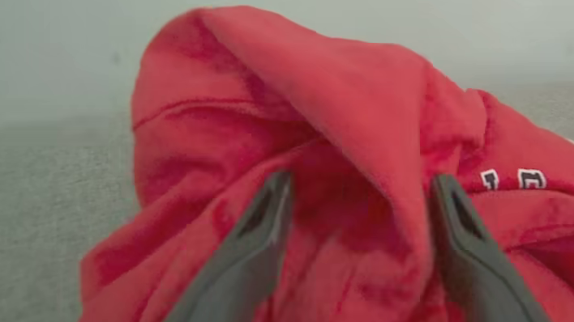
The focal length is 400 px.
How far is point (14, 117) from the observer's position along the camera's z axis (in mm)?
429

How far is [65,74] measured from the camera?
41.5 cm

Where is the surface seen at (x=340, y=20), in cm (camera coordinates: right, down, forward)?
(6.0, -16.3, 45.1)

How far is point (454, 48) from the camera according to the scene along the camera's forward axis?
0.52m

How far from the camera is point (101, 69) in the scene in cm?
42.2

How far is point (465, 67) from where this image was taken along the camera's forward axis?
548mm

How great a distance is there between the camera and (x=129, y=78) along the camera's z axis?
17.05 inches

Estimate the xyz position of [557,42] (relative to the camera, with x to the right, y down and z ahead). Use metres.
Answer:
(0.432, -0.194, 0.562)

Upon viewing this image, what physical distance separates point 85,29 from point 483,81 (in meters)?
0.52

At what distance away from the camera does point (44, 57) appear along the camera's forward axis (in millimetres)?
400

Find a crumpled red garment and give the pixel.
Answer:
[335, 103]

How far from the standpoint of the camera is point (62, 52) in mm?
402
